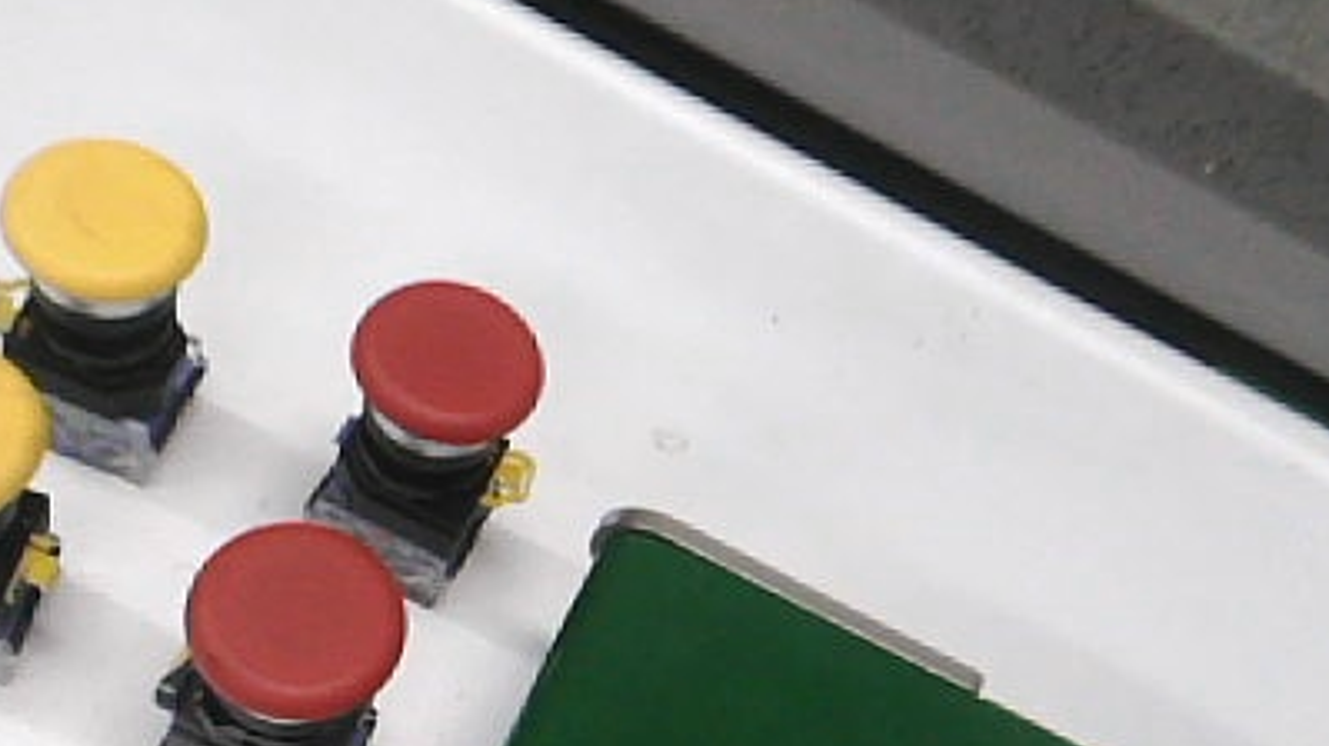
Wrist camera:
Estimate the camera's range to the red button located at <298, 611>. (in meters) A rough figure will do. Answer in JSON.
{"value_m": 0.28}
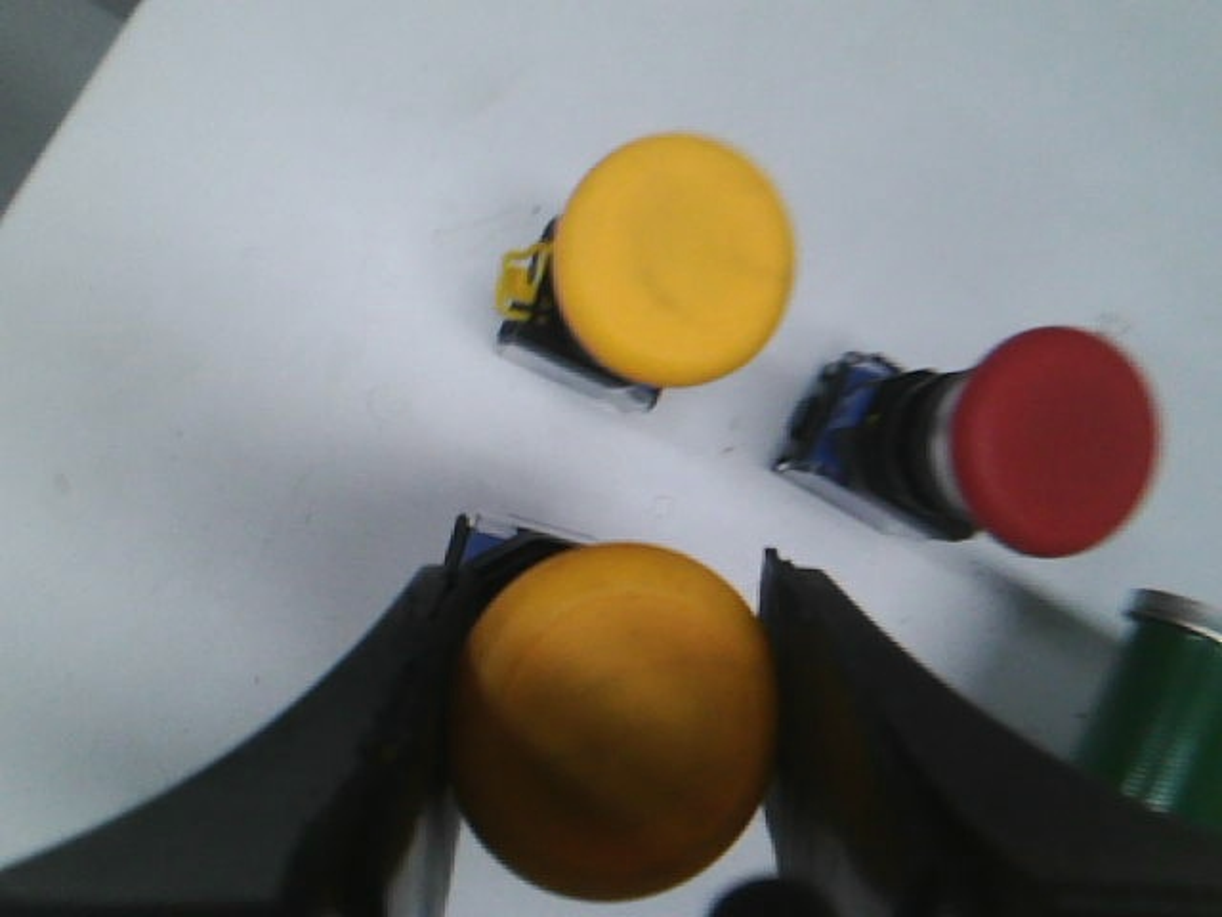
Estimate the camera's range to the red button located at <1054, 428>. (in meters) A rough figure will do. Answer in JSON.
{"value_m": 0.16}
